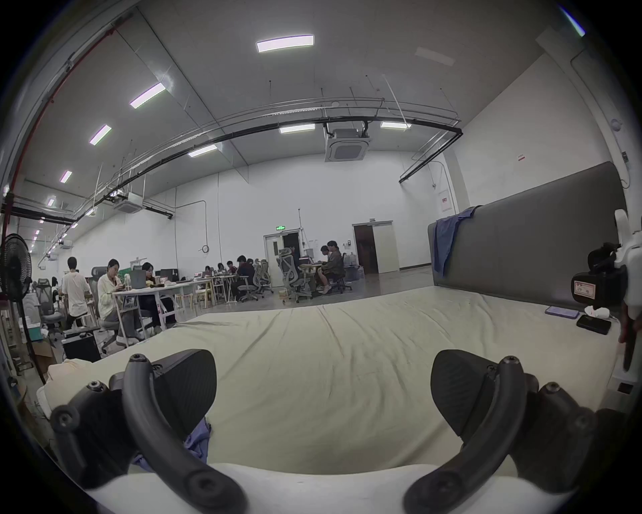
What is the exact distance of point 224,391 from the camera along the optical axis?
0.402 metres

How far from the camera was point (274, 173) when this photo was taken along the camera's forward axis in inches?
291.25

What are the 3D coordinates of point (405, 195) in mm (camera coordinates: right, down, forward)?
(3630, -2690, 7496)

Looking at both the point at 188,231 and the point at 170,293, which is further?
the point at 188,231

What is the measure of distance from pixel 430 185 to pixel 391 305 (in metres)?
8.740

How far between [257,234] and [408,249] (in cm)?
619.7

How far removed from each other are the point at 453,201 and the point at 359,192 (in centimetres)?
397.7

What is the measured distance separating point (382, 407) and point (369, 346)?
1.038ft

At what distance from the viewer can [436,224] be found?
126.6cm

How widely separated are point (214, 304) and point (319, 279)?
2935 mm

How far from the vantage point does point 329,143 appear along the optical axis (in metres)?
3.723

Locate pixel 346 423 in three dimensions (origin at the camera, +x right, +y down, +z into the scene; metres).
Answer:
(0.050, 0.333, 0.285)

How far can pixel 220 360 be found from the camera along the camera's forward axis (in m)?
0.585

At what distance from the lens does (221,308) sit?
406.1 cm

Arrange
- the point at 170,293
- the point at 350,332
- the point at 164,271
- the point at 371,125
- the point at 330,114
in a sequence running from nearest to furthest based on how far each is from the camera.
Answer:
1. the point at 350,332
2. the point at 170,293
3. the point at 164,271
4. the point at 330,114
5. the point at 371,125

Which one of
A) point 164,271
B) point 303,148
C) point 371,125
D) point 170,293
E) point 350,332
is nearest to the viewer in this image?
point 350,332

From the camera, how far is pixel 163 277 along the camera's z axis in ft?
6.188

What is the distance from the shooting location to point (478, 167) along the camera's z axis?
5.092 metres

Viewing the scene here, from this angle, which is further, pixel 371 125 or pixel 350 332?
pixel 371 125

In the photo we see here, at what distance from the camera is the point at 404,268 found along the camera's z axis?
7427 mm

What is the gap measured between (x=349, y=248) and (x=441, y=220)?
6.190m

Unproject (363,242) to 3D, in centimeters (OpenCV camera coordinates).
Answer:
(168.7, -59.9, 743.0)

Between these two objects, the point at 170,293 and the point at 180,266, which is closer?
the point at 170,293
